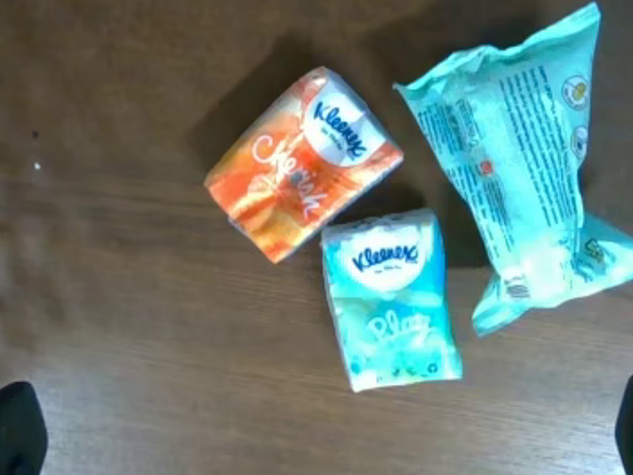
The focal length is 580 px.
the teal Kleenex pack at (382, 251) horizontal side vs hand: right
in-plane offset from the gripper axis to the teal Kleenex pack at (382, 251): 2.1 cm to the right and 5.6 cm down
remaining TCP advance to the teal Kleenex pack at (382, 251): 14.6 cm
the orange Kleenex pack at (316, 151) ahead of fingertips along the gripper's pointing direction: 16.5 cm
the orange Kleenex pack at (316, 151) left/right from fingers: 0.8 cm to the left
